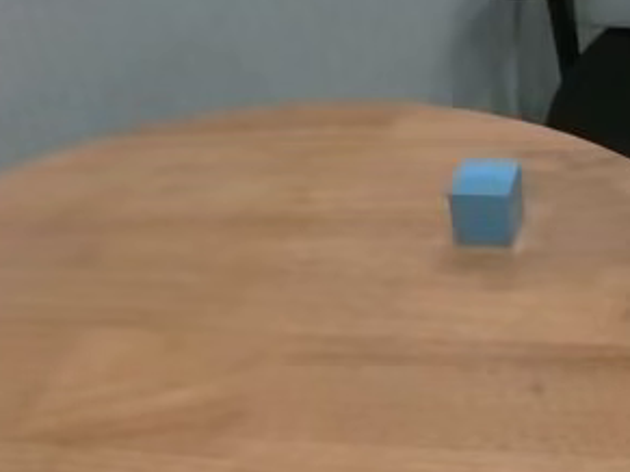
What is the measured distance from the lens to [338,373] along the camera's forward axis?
36.3 cm

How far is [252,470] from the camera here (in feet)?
1.075

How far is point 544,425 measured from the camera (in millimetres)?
313

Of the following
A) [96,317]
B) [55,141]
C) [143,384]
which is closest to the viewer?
[143,384]

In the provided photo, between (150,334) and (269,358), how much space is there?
0.225ft

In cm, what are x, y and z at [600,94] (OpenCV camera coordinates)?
(41.1, -20.3, 121.6)

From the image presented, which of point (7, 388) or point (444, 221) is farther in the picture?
point (444, 221)

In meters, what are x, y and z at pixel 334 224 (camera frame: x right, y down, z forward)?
(0.011, -0.006, 0.462)

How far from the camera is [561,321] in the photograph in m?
0.360

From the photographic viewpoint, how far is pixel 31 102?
678mm

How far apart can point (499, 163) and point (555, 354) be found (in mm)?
114

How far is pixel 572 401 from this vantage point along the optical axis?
319 millimetres

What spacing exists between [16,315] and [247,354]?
0.141 meters

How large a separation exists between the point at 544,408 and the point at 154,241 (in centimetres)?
25.2

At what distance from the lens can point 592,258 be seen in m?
0.392

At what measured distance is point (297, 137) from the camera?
1.828ft

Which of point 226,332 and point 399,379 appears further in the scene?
point 226,332

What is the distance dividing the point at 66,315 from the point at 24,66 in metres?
0.291

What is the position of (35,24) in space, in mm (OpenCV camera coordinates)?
(-203, -153, 673)

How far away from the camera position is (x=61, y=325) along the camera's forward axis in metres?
0.438

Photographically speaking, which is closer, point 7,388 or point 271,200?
point 7,388

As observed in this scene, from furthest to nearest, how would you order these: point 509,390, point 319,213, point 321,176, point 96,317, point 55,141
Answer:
point 55,141 > point 321,176 > point 319,213 > point 96,317 > point 509,390

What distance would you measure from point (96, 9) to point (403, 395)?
0.492 meters
